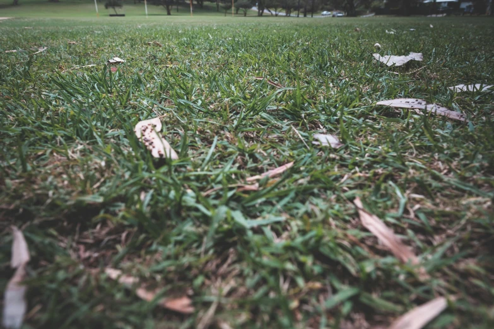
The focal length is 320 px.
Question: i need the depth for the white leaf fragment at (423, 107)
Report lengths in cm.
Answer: Depth: 42.3cm.

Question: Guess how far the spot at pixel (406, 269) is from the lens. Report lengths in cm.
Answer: 23.0cm, roughly.

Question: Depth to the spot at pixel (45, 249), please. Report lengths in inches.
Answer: 9.4in from the camera.

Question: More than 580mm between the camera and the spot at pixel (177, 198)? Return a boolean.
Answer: False

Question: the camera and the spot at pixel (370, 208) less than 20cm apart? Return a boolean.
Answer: False

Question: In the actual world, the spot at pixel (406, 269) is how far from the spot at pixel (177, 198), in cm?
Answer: ~18.9cm

